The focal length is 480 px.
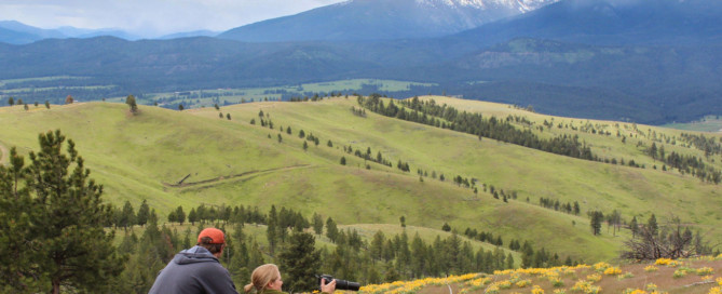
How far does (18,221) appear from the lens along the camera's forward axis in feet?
104

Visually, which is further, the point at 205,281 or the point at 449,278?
the point at 449,278

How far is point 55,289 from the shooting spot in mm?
34531

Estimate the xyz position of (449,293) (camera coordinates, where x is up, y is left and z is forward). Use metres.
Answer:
(-8.32, -5.04, 27.53)

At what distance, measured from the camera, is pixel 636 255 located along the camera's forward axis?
101ft

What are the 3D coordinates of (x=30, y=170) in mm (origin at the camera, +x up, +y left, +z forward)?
(-1634, 23255, 34062)

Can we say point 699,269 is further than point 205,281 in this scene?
Yes

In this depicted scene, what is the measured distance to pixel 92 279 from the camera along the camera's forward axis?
3484cm

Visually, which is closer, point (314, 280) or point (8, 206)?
point (8, 206)

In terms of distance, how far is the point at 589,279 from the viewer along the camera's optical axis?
2466cm

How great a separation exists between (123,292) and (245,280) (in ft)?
55.8

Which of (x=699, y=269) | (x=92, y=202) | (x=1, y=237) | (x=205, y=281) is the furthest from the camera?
(x=92, y=202)

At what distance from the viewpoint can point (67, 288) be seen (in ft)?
120

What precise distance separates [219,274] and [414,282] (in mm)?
24784

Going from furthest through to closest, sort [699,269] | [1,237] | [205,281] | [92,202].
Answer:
[92,202] → [1,237] → [699,269] → [205,281]

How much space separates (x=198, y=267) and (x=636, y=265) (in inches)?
1023

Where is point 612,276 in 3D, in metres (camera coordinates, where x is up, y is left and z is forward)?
(-6.62, -12.91, 24.84)

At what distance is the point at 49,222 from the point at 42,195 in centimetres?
227

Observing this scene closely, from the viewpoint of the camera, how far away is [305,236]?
198 feet

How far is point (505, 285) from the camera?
87.5ft

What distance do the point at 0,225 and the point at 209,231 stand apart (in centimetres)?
2811

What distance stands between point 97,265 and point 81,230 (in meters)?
3.15

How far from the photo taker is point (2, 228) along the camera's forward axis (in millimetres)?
31156
